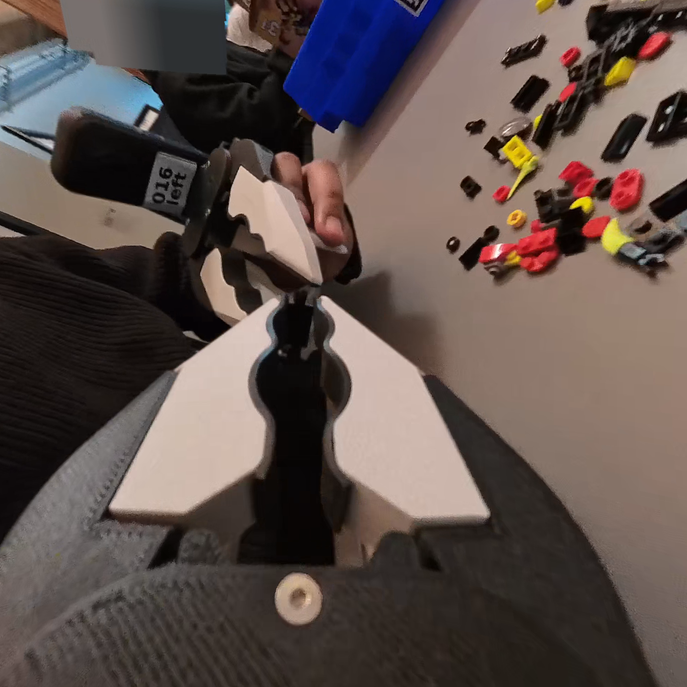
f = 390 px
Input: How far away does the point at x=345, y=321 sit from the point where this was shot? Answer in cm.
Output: 11.6 cm
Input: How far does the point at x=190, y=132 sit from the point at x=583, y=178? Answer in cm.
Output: 104.5 cm
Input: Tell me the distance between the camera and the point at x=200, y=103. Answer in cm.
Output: 90.1 cm
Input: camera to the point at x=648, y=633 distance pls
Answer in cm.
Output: 11.0 cm
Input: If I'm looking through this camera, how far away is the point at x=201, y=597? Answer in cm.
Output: 4.9 cm
